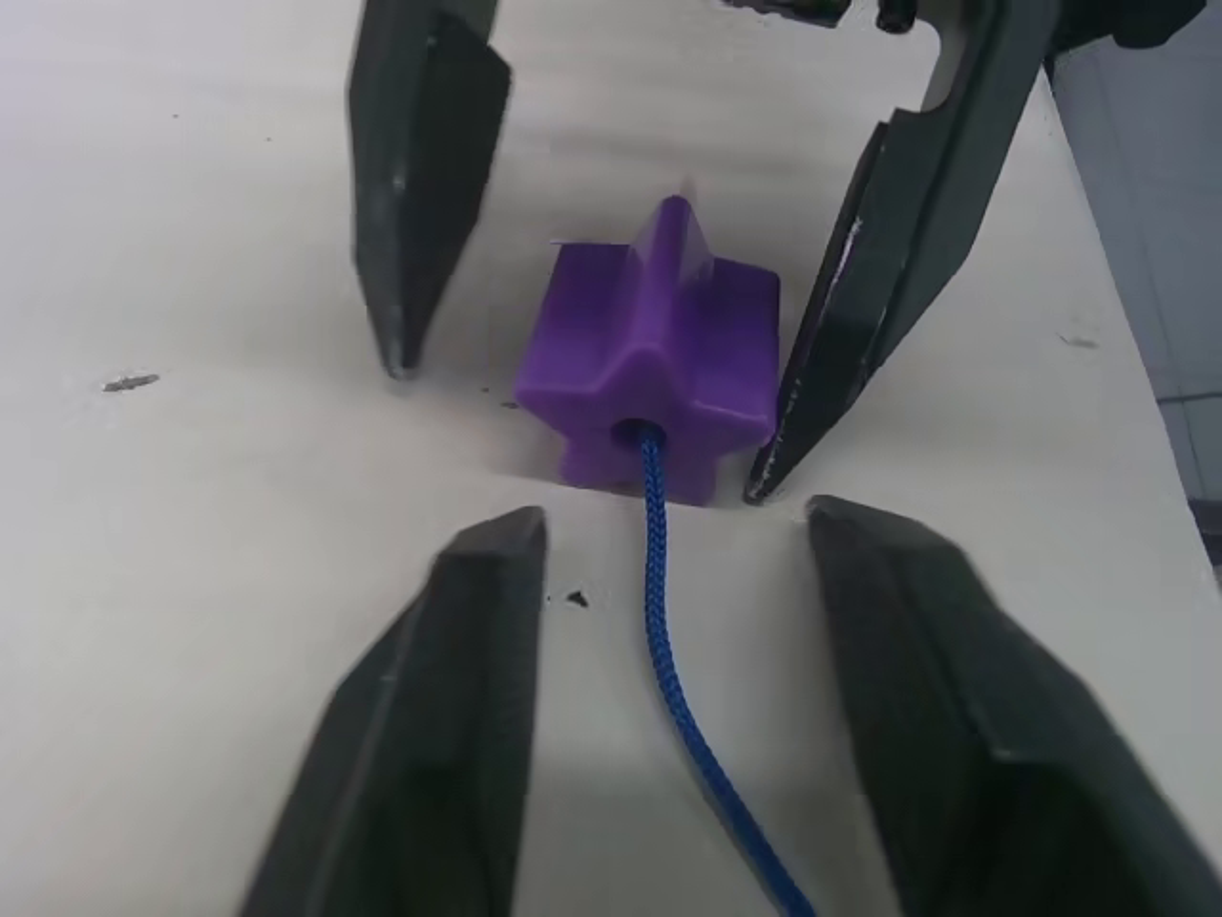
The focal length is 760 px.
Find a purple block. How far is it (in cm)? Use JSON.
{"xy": [655, 329], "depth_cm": 8.6}
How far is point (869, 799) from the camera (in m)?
0.075
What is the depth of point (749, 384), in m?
0.091
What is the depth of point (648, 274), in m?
0.091
